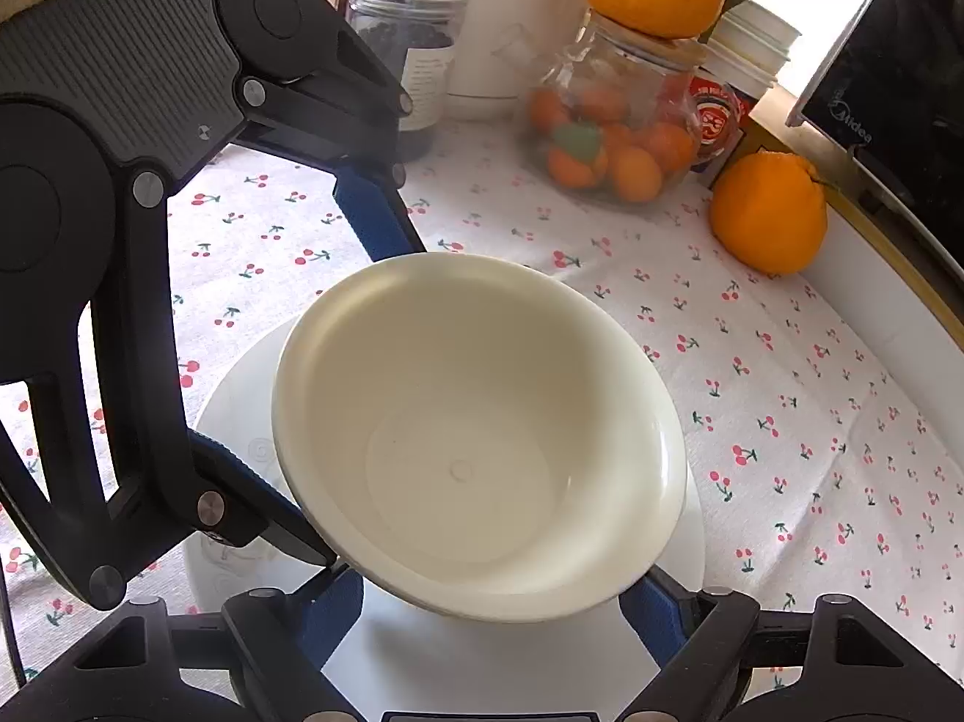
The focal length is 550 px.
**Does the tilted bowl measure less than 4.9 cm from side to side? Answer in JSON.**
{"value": false}

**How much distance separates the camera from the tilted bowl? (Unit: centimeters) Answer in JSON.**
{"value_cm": 15.7}

